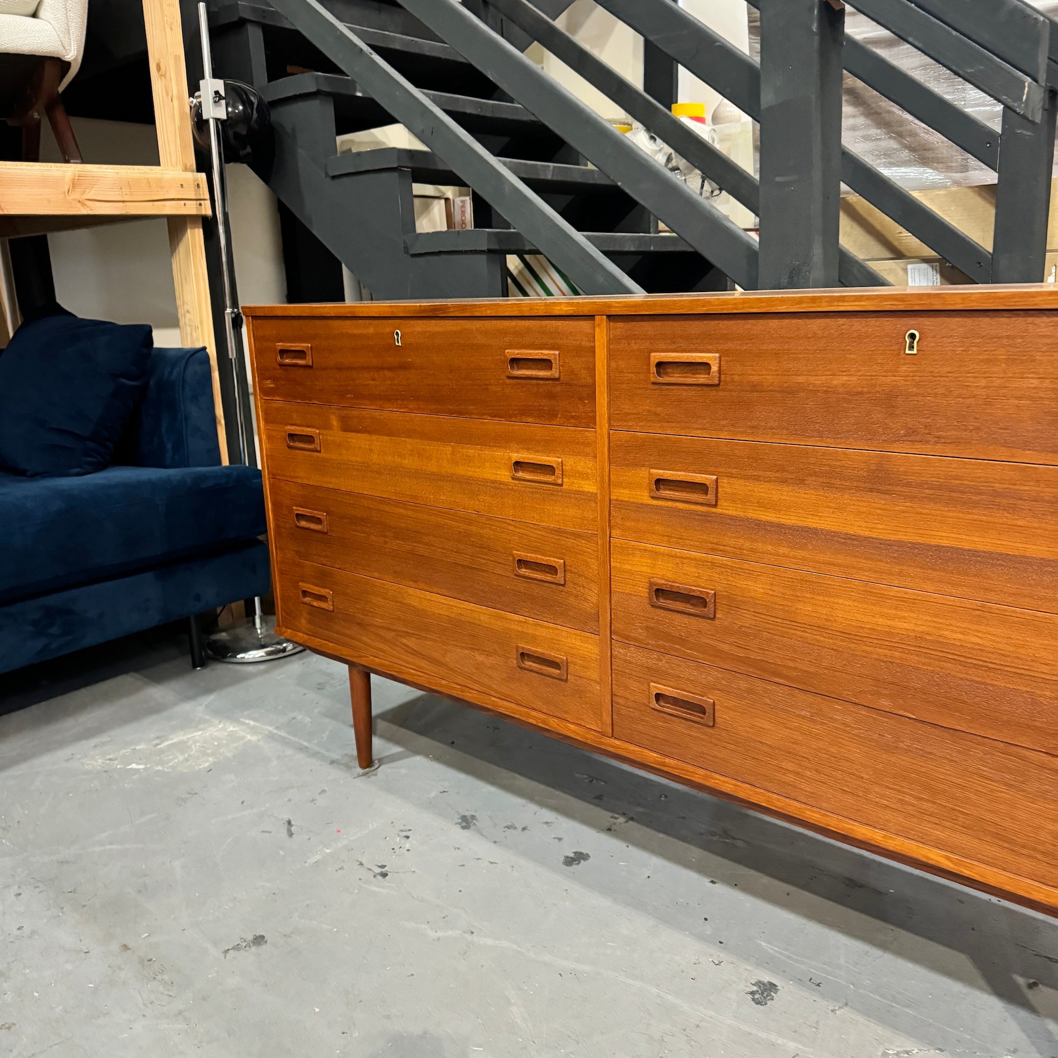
Between the teak drawer front @ (434, 365) and the chrome lamp base, the object deeper in the scene is the chrome lamp base.
From the viewpoint of this photo, the stair tread @ (447, 174) is 11.0 ft away.
